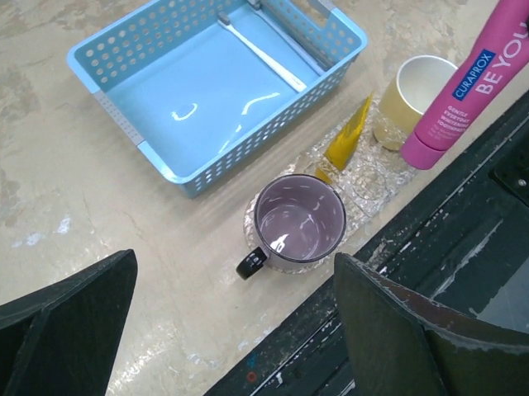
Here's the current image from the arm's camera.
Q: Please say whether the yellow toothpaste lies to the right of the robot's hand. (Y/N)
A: Y
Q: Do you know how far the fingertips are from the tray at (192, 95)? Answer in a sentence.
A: The distance from the fingertips to the tray at (192, 95) is 37.7cm.
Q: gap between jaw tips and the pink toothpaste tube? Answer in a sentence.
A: The separation between the fingertips and the pink toothpaste tube measures 19.4cm.
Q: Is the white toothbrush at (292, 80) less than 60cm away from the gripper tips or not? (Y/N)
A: Y
